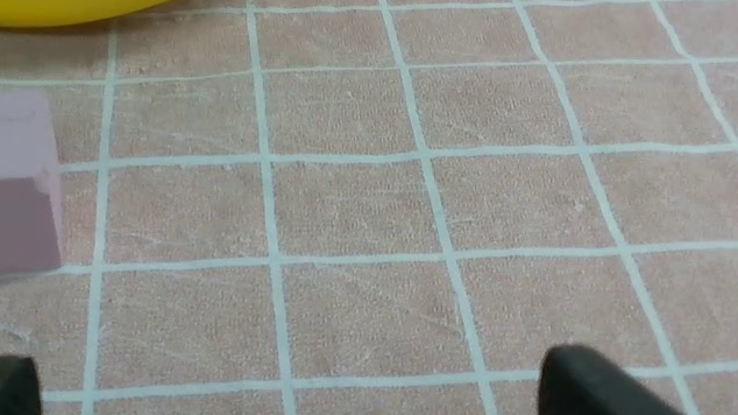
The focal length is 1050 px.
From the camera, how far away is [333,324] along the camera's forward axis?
0.271 meters

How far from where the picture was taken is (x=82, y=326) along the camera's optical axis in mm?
263

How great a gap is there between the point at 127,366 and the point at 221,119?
9.4 centimetres

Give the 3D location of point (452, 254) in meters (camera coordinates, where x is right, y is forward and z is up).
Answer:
(0.022, 0.291, -0.013)

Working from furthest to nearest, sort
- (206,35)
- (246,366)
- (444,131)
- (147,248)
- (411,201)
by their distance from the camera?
1. (206,35)
2. (444,131)
3. (411,201)
4. (147,248)
5. (246,366)

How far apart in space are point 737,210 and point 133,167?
17.1cm

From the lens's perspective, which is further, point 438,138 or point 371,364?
point 438,138

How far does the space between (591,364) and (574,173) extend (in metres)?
0.208

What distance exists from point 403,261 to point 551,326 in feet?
0.135

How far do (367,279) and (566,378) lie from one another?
0.173 meters

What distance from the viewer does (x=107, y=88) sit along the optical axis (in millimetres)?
328

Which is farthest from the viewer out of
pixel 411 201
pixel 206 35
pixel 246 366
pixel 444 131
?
pixel 206 35

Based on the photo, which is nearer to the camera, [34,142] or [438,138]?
[34,142]

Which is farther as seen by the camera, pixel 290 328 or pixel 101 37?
pixel 101 37

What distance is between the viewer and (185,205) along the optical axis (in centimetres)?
29.5

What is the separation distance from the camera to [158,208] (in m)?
0.294

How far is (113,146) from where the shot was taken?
1.016 ft

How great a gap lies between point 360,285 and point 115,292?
64 millimetres

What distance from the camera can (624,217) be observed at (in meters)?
0.306

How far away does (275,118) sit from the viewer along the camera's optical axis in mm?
324

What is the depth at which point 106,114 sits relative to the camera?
0.319 m

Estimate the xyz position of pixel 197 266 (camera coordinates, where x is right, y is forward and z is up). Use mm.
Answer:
(-46, 280, -16)

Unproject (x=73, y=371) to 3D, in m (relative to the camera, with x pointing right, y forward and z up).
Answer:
(-0.072, 0.254, -0.040)
